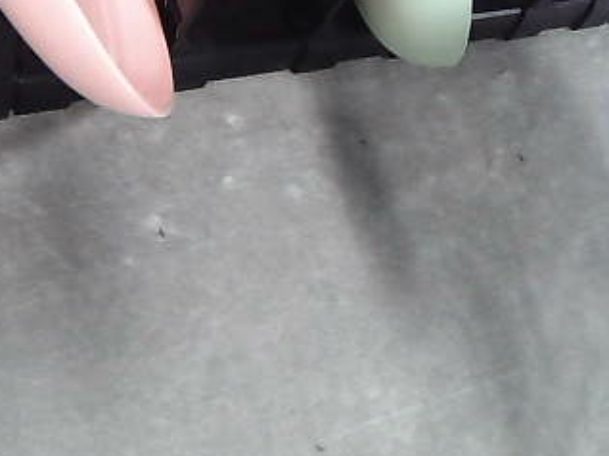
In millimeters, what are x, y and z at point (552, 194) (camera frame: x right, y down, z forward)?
(136, -18, 492)

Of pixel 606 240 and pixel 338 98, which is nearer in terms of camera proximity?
pixel 338 98

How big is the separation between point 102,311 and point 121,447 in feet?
0.189

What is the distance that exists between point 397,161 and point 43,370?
20.7cm

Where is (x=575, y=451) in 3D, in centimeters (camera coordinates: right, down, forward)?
(14.0, 11.6, 45.0)

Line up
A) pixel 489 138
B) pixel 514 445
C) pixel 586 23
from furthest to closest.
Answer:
pixel 586 23, pixel 489 138, pixel 514 445

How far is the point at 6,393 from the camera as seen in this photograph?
0.334 meters

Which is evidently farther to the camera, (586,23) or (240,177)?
(586,23)

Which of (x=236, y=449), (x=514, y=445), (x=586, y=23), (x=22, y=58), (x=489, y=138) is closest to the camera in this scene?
(x=22, y=58)

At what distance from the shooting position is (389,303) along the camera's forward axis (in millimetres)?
424

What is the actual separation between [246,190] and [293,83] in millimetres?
65

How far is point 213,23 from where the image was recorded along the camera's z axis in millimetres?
412

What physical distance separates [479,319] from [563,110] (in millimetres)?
144

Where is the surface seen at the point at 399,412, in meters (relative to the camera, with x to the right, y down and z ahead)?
(0.045, 0.088, 0.409)

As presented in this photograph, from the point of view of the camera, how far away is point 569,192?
1.632ft

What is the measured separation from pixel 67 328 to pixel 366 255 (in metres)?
0.150

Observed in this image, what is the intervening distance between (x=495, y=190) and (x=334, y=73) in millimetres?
107

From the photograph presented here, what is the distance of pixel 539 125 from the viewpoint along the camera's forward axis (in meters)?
0.502

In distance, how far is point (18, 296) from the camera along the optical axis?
1.140 ft

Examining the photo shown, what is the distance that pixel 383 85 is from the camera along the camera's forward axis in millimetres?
461

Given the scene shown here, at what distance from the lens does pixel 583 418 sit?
457 mm

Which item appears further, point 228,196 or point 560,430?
point 560,430

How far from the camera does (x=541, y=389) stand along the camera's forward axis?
0.450m
